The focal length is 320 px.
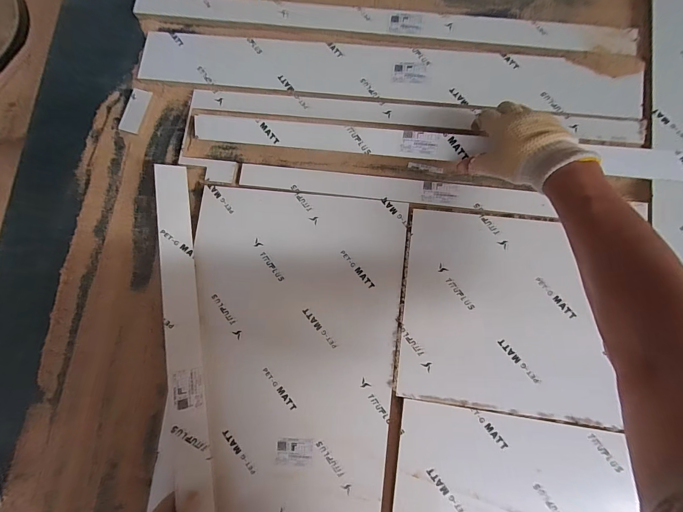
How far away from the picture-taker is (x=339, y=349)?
0.506 metres

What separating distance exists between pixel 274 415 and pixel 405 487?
218 mm

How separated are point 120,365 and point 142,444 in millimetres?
135

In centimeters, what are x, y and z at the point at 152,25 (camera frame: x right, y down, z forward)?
(-36.4, -44.3, 62.4)

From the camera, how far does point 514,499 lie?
1.492 ft

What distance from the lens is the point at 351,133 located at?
50.9 cm

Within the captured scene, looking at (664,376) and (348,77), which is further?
(348,77)

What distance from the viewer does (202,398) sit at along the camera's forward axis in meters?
0.492

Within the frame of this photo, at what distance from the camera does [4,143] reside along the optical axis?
43.88 inches

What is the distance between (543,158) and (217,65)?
21.96 inches

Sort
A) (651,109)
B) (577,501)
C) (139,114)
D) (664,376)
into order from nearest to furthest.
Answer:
(664,376) < (577,501) < (651,109) < (139,114)

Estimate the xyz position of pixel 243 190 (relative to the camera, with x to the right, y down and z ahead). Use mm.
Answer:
(-168, -112, 557)

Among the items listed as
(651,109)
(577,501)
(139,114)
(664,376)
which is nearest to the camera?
(664,376)

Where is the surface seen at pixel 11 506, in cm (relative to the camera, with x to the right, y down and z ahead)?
(-53.4, 40.6, 52.6)

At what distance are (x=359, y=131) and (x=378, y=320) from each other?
29.7 cm

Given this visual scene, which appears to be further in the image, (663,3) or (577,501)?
(663,3)

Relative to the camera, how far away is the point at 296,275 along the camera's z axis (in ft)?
1.739

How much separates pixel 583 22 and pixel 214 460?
927mm

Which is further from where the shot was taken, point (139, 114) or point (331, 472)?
point (139, 114)

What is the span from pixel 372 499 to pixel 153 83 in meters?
0.797

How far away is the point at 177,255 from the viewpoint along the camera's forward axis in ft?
1.701

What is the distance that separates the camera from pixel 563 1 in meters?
0.564

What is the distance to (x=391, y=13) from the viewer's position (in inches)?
22.49
